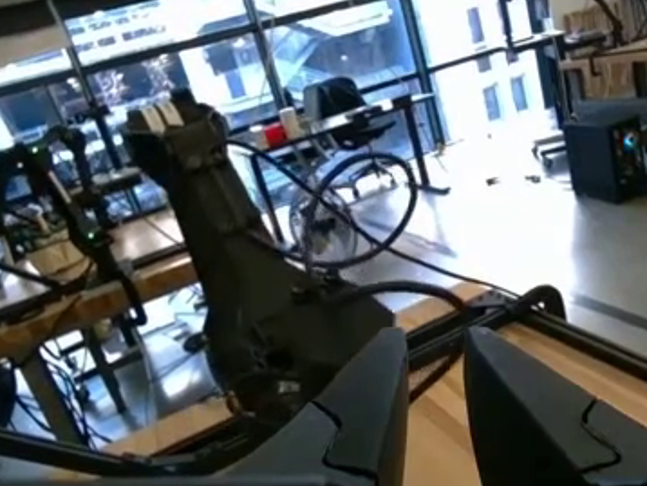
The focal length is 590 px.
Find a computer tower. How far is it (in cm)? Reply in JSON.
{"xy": [602, 136], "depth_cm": 343.4}
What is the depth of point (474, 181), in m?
4.826
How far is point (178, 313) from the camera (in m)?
3.324
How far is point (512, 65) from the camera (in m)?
5.193
